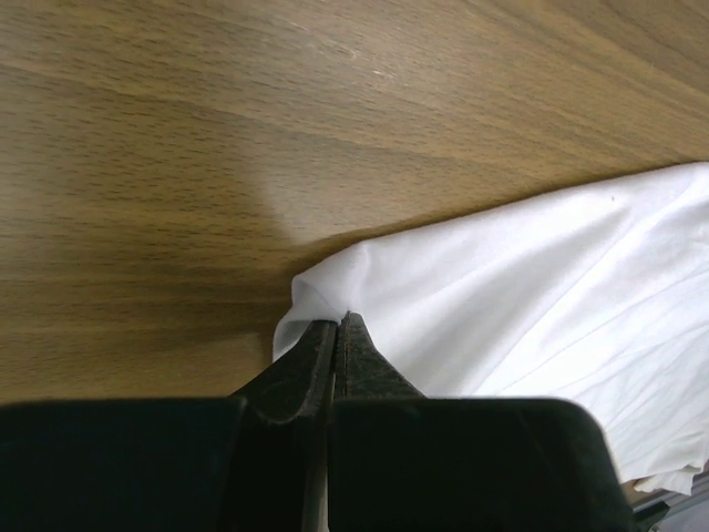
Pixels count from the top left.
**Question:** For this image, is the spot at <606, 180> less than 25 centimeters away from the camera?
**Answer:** yes

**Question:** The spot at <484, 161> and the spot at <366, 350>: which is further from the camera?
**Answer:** The farther one is the spot at <484, 161>.

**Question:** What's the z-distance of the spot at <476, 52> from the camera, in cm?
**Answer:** Looks like 13.2 centimeters.

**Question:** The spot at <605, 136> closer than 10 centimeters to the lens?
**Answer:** no

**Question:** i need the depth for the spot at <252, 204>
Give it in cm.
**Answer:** Around 12.5 centimeters.

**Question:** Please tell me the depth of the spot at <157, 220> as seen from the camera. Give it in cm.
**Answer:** The depth is 11.6 centimeters.

